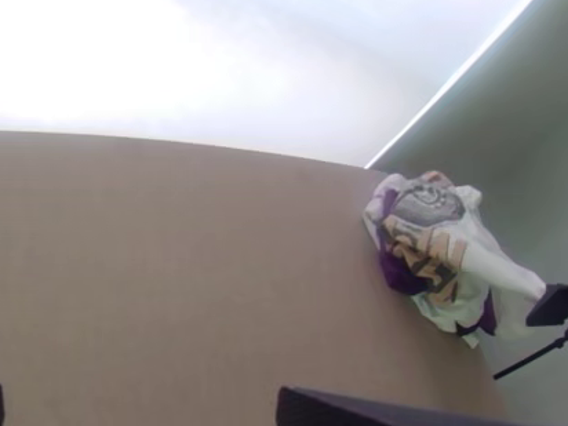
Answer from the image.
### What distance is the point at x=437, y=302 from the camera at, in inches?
about 29.9 in

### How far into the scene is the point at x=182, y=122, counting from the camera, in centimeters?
about 92.9 cm

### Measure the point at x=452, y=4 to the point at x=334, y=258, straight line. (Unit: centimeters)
about 69.6 cm

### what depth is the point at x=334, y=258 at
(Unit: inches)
about 27.3 in

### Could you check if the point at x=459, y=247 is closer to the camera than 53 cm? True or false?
false

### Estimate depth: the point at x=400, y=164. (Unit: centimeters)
about 140.2 cm

